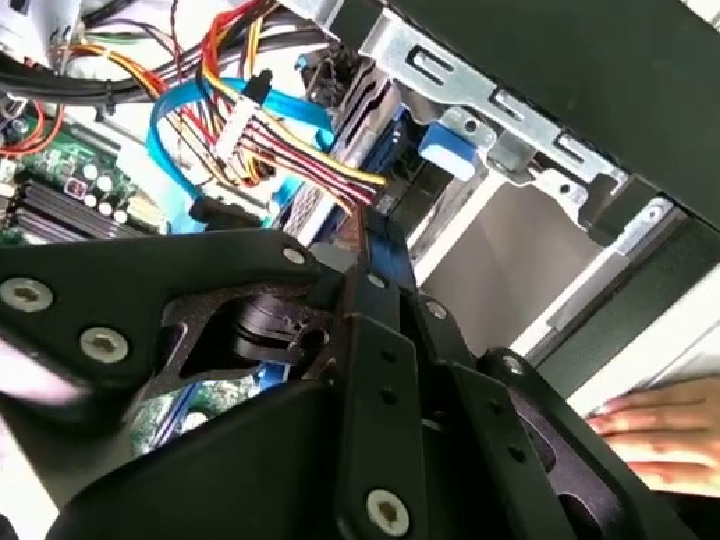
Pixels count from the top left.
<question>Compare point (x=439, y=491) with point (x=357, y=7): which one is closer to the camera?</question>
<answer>Point (x=439, y=491)</answer>
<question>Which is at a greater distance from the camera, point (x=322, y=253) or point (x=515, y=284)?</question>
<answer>Point (x=515, y=284)</answer>
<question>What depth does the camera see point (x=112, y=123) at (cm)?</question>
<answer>About 30.5 centimetres</answer>
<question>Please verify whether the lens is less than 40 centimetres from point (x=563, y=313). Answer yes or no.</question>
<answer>Yes</answer>
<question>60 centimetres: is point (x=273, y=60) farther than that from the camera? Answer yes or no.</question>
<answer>No</answer>
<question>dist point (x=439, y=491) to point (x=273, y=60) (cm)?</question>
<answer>About 26.3 centimetres</answer>
